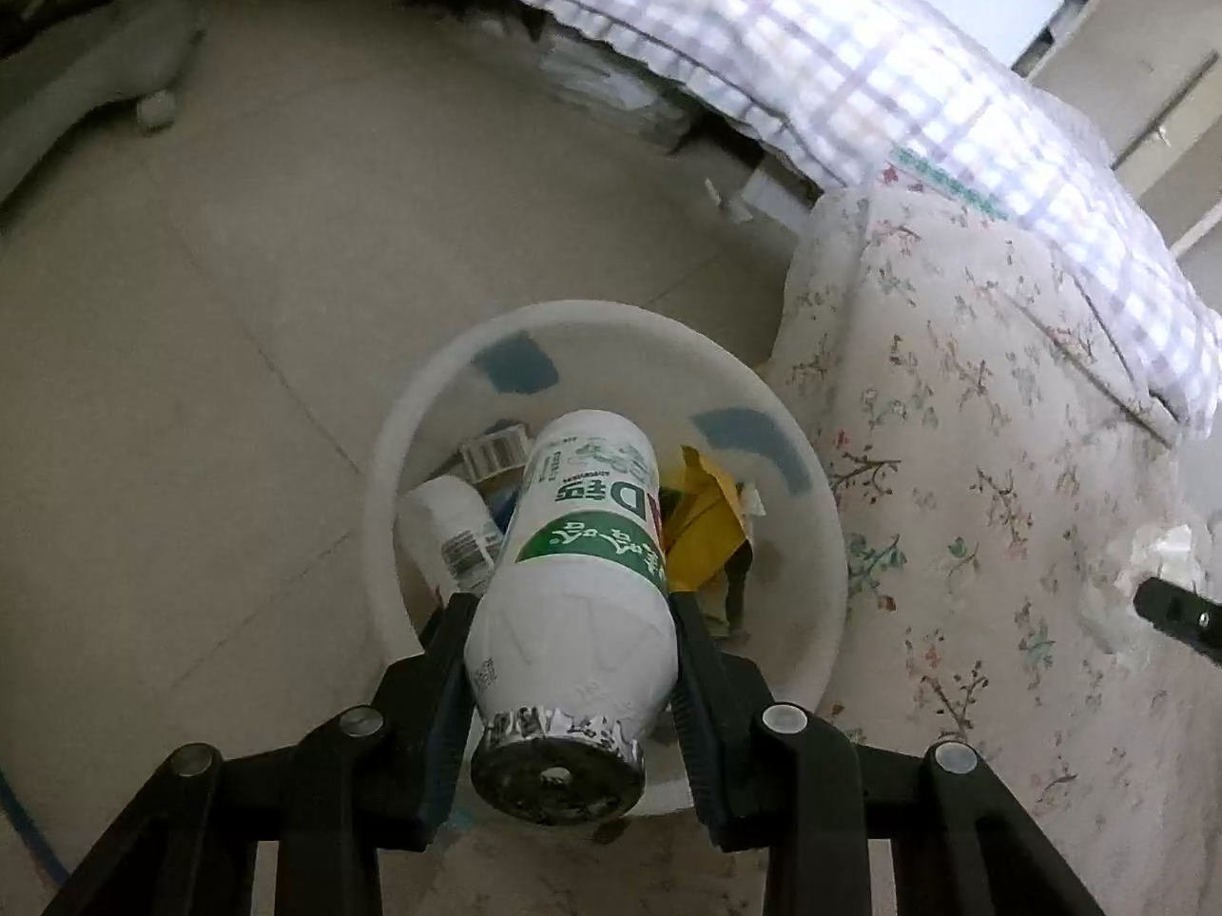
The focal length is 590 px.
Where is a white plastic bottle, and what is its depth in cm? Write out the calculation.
Position in the image: (580, 581)
Endpoints: (474, 617), (672, 617)
Size in the image = 672 − 474 = 198 px
Real size ≈ 3.4 cm
Depth = focal length × real size ÷ size in the image = 590 × 3.4 ÷ 198 = 10.1 cm
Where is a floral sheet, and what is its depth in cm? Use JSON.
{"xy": [975, 486], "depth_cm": 22.1}
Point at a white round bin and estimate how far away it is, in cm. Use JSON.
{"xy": [404, 438], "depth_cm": 15.5}
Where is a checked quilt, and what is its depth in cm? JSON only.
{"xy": [737, 10], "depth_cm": 37.8}
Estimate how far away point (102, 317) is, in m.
0.394
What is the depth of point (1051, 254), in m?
0.310
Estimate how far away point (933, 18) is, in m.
0.347
